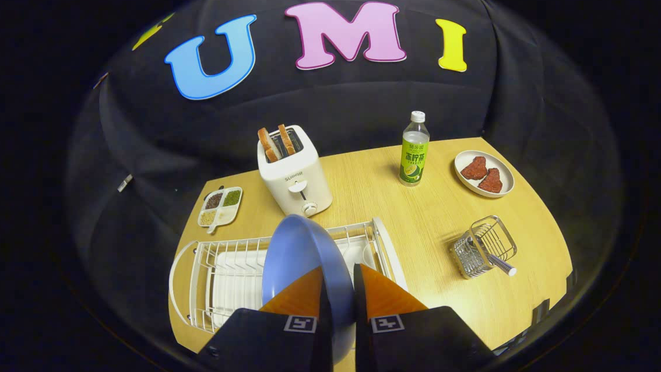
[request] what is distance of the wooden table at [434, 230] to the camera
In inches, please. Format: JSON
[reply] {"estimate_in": 14.1}
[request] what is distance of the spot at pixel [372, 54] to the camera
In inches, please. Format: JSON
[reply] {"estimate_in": 16.6}
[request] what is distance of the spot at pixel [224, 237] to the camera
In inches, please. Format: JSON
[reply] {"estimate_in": 17.0}
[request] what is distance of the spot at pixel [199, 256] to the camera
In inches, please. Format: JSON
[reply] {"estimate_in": 12.6}
